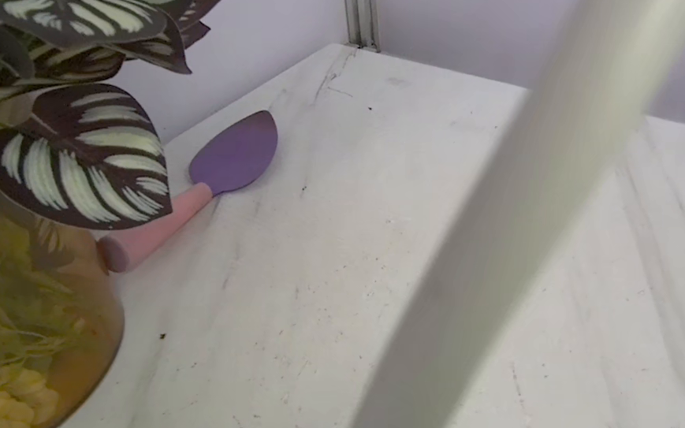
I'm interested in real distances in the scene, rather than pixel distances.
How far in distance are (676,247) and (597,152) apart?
0.361m

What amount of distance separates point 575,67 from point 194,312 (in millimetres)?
347

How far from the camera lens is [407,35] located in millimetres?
723

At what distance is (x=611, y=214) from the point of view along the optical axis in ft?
1.298

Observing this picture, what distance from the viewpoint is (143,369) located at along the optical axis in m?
0.351

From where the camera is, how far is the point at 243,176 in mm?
485

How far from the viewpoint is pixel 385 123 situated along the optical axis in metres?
0.541

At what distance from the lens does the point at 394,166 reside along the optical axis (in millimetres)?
481

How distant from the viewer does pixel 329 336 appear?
349mm

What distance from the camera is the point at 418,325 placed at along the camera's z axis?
90 mm

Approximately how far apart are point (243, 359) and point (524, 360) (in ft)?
0.564

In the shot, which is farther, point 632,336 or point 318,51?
point 318,51

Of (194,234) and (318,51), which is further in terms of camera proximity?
(318,51)

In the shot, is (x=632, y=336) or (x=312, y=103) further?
(x=312, y=103)

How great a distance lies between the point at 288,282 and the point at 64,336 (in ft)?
0.435

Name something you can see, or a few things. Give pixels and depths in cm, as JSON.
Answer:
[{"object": "purple spatula", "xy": [235, 150], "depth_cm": 50.5}]

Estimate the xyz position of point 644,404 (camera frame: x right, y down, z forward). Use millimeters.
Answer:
(169, 100, 278)

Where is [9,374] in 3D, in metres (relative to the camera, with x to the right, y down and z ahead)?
(-0.162, 0.074, 0.300)
